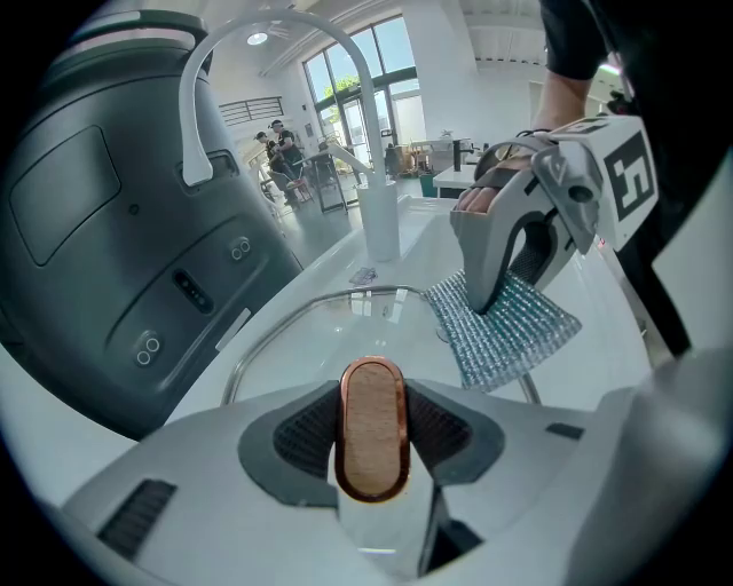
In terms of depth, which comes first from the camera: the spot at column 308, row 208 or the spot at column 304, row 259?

spot at column 304, row 259

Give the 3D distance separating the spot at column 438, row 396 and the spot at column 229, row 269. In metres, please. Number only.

0.37

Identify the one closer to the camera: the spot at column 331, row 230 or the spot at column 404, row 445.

spot at column 404, row 445

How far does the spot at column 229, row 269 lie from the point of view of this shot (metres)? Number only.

0.27

